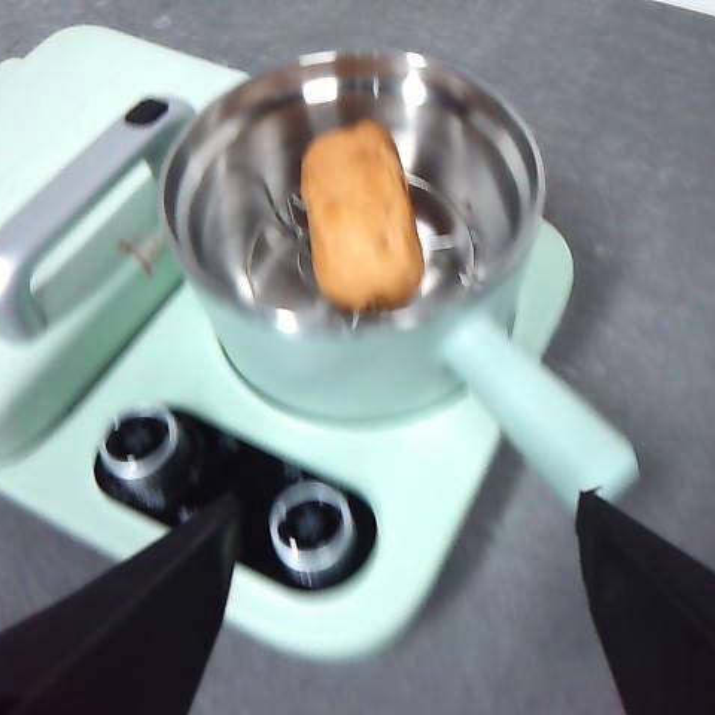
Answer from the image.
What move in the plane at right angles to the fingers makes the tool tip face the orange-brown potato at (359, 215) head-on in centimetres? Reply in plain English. 1.9 centimeters left and 2.7 centimeters up.
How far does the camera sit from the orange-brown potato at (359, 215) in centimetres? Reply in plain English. That's 27.0 centimeters.
